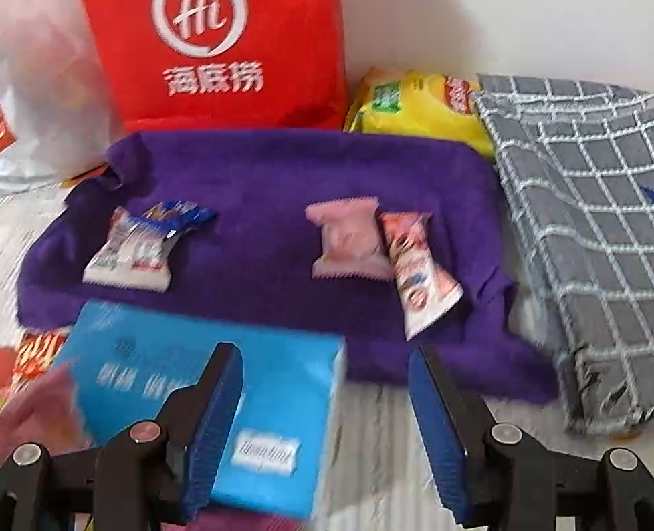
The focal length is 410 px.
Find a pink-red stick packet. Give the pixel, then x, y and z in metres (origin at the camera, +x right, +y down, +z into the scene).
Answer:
[418,276], at (0.055, 0.007, 0.244)

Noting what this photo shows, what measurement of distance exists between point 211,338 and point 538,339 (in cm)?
19.6

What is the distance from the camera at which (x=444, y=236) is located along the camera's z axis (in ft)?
0.974

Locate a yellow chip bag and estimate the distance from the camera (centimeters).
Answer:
[418,103], 35.8 centimeters

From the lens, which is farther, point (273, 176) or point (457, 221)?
point (273, 176)

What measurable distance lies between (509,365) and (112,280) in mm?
269

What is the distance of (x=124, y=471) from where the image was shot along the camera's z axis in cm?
6.3

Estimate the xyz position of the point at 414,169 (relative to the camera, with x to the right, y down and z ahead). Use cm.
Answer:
(7.5, -8.1, 34.0)

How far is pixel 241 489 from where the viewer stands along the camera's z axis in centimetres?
15.0

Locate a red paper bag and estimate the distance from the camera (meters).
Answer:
[215,14], 0.278 meters

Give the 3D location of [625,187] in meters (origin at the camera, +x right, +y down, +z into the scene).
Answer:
(0.268, -0.067, 0.294)

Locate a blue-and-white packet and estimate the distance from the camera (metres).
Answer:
(136, 249), 0.282 metres

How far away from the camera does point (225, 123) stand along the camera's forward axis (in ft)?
1.186

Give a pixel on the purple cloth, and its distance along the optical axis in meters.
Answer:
(263, 169), 0.364 meters

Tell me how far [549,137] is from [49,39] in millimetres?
500

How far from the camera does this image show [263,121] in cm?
35.3

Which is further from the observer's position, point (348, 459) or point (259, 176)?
point (259, 176)

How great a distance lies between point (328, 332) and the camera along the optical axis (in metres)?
0.256

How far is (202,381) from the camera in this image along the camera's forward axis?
9.7 centimetres

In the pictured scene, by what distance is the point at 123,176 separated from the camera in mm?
340

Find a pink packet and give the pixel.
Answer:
(346, 243)

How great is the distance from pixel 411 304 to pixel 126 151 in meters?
0.303

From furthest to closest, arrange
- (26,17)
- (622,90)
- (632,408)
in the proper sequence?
1. (622,90)
2. (26,17)
3. (632,408)
